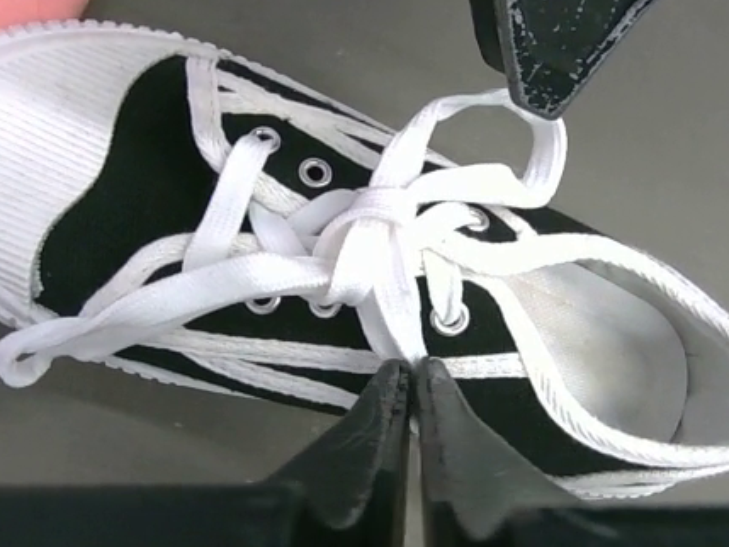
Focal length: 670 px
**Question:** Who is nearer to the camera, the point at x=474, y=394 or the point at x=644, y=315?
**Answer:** The point at x=474, y=394

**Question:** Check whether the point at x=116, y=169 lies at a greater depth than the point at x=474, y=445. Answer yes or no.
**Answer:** Yes

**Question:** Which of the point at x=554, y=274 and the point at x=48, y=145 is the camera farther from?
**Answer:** The point at x=554, y=274

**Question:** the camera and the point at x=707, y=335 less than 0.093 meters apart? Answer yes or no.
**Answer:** No

